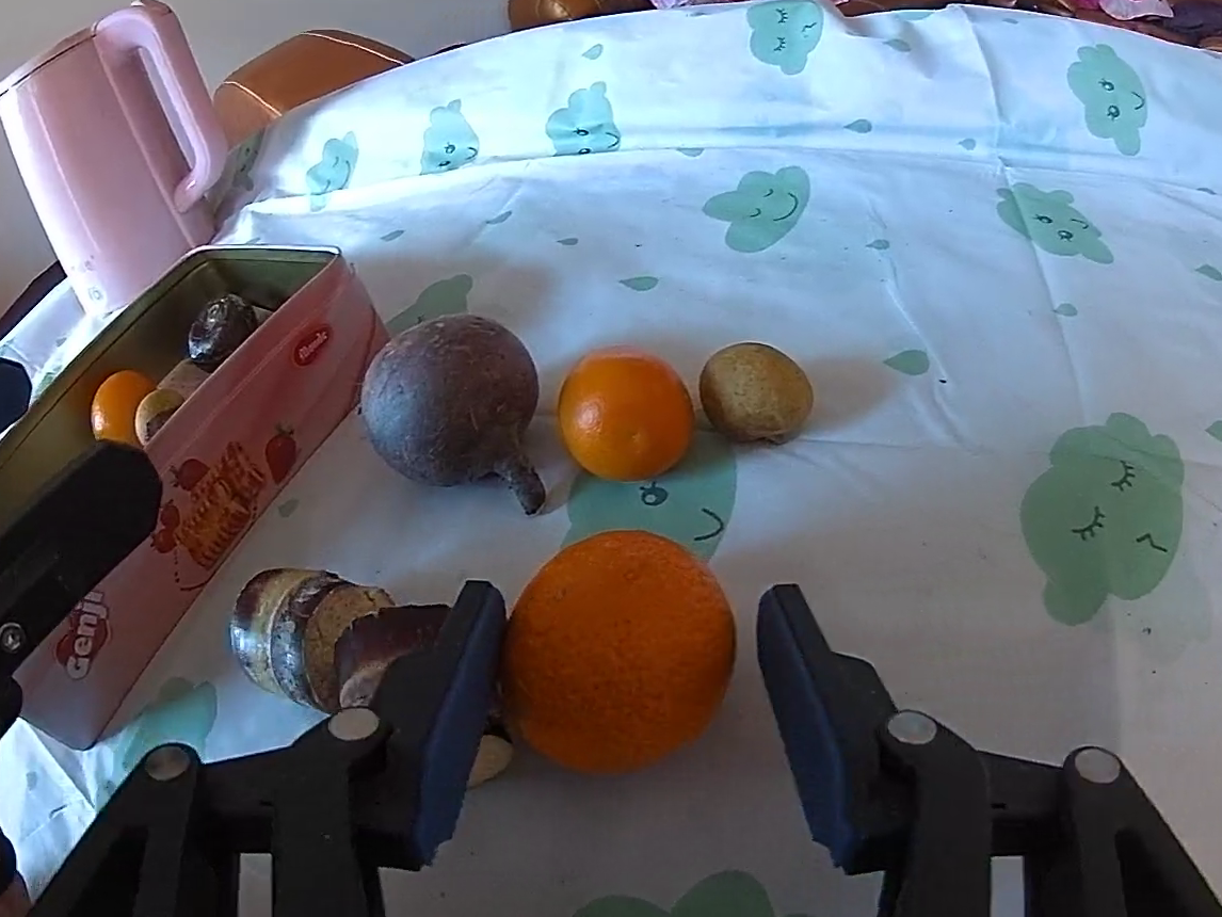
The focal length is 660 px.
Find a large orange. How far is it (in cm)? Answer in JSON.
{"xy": [616, 656], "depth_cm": 10.1}
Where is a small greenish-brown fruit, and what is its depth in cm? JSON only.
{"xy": [758, 396], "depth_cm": 16.1}
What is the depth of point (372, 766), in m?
0.07
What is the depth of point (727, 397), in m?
0.16
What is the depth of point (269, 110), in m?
0.97
